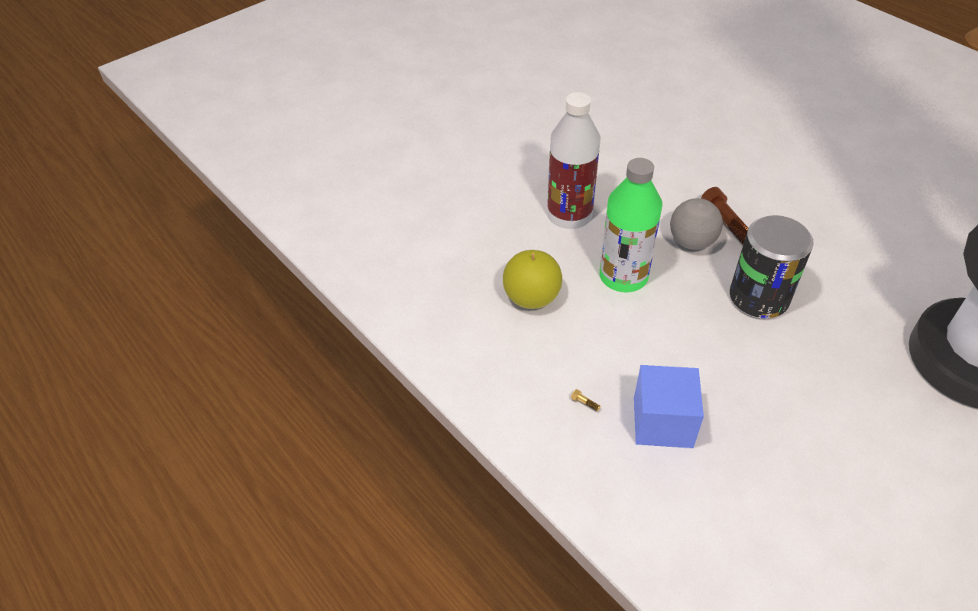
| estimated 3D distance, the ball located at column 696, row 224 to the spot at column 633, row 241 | 0.12 metres |
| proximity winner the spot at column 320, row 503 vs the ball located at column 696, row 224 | the ball located at column 696, row 224 |
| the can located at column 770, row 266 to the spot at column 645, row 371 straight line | 0.20 metres |
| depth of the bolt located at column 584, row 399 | 0.91 metres |
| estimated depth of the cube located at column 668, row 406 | 0.84 metres |
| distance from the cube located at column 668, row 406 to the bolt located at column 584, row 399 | 0.10 metres |
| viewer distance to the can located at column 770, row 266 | 0.92 metres |
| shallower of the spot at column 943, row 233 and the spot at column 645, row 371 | the spot at column 645, row 371 |
